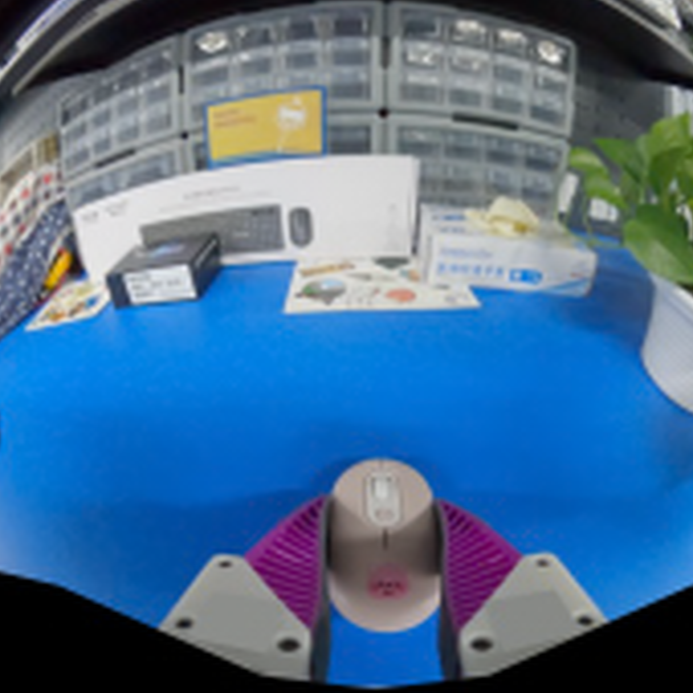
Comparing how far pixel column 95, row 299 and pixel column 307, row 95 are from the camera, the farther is pixel column 95, row 299.
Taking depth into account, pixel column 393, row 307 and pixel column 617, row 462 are 26.3 centimeters apart.
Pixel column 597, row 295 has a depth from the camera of 40.1 centimeters.
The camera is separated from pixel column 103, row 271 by 48.1 centimeters.
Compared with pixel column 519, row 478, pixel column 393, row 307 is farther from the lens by 17.0 centimeters.
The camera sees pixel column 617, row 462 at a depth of 19.8 centimeters.
